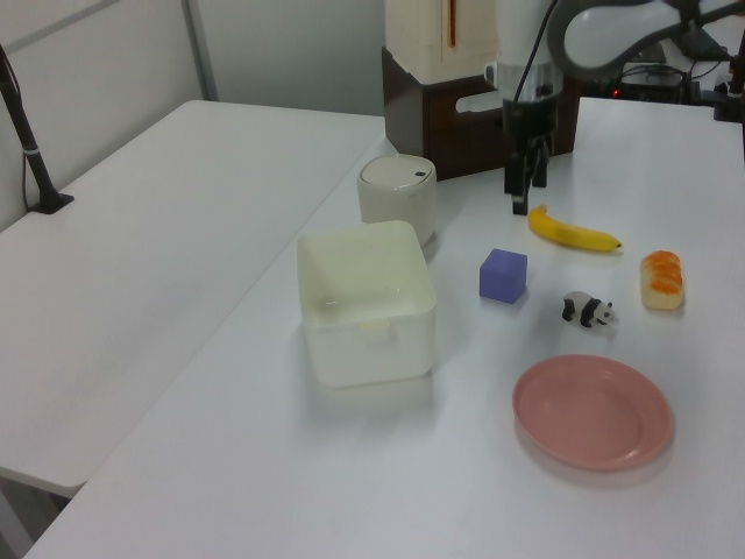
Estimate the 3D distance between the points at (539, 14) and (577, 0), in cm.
9.1
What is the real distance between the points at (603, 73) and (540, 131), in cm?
15.5
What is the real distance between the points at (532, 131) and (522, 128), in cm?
1.5
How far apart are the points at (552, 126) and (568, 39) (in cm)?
18.7
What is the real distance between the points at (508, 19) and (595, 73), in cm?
14.6
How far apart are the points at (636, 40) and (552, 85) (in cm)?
15.7
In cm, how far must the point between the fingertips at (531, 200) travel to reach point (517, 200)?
6.1
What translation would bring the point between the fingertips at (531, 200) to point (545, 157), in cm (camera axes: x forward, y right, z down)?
-1.8, 1.7, -6.2
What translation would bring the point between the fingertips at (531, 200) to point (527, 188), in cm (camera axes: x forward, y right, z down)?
-6.6, -2.0, -1.1
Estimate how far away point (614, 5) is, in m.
0.782
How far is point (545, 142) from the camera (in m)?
1.022
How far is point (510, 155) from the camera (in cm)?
97.6
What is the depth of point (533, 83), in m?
0.931
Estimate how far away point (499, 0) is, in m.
0.899
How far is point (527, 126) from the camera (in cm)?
97.1
